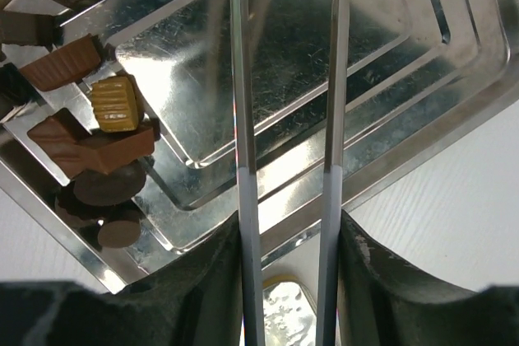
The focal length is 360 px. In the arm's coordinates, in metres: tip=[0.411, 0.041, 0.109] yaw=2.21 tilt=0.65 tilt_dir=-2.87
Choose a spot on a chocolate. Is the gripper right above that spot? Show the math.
Chocolate: at (67, 63)
Spot straight below the gripper: (253, 160)
Gap right in the image ≈ -0.093 m
Gap up in the image ≈ 0.062 m
Image right, in the arm's axes = (cos(yaw), sin(yaw)) = (cos(2.21), sin(2.21)) = (-0.597, 0.803)
Image up, in the arm's axes = (-sin(yaw), cos(yaw)) = (-0.803, -0.597)
Move = gap right × image right + gap up × image up = -0.093 × (-0.597, 0.803) + 0.062 × (-0.803, -0.597) = (0.006, -0.112) m
New position = tip + move = (0.411, 0.041) + (0.006, -0.112) = (0.417, -0.071) m
Distance to move = √(0.006² + (-0.112)²) = 0.112 m
Lined up (within 0.02 m)? 0.112 ≥ 0.02, so no
